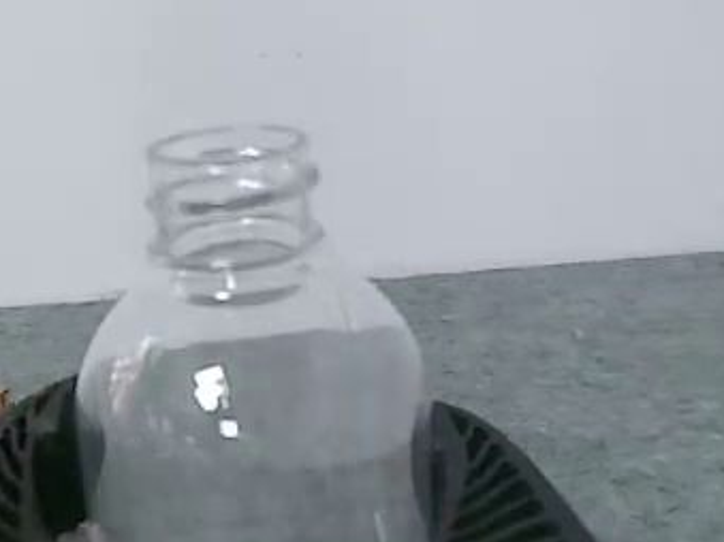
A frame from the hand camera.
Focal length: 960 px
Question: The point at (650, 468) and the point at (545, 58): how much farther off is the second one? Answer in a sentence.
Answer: Relative to the camera, the point at (545, 58) is deeper than the point at (650, 468) by 87 mm.

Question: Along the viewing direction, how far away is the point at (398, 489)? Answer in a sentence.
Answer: The point at (398, 489) has a depth from the camera of 120 mm.

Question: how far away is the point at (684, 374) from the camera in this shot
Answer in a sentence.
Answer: Seen from the camera, the point at (684, 374) lies at a depth of 488 mm.

